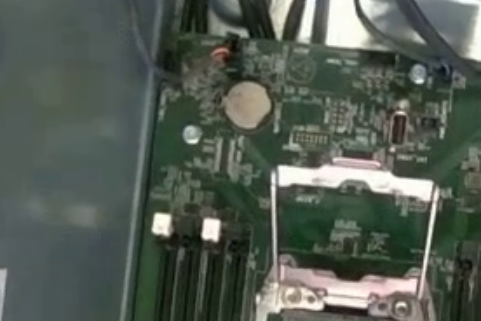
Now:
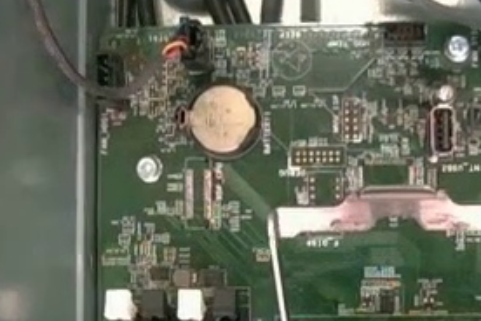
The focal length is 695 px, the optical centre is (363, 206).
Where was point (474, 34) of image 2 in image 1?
[431, 65]
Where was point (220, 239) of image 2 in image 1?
[236, 189]
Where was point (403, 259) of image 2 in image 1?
[363, 217]
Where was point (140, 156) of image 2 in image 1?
[186, 124]
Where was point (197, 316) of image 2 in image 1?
[215, 238]
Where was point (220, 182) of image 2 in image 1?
[240, 149]
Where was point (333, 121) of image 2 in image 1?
[325, 115]
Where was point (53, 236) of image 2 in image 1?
[123, 171]
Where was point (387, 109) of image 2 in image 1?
[364, 111]
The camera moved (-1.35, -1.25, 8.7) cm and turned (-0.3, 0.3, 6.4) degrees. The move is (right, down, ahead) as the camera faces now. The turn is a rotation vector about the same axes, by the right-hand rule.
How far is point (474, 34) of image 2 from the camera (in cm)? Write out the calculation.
Match in image 1: (431, 65)
Lens distortion: small
With the camera's turn undone = (431, 65) rotated by (0.3, -0.3, -6.4) degrees = (411, 55)
Disparity in x = 411 − 474 = -63 px
Pixels from centre = 411 − 363 = 48 px
Depth = (focal length × move right − pixels from centre × move ahead) ÷ disparity = (695 × (-1.35) − 48 × 8.7) ÷ (-63) = (-938.25 − 417.6) ÷ (-63) = -1355.85 ÷ (-63) = 21.5 cm
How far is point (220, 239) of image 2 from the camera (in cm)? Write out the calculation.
Match in image 1: (236, 189)
Lens distortion: small
With the camera's turn undone = (236, 189) rotated by (0.3, -0.3, -6.4) degrees = (231, 200)
Disparity in y = 200 − 239 = -39 px
Pixels from centre = 200 − 206 = -6 px
Depth = (focal length × move down − pixels from centre × move ahead) ÷ disparity = (695 × (-1.25) − (-6) × 8.7) ÷ (-39) = (-868.75 − (-52.2)) ÷ (-39) = -816.55 ÷ (-39) = 20.9 cm
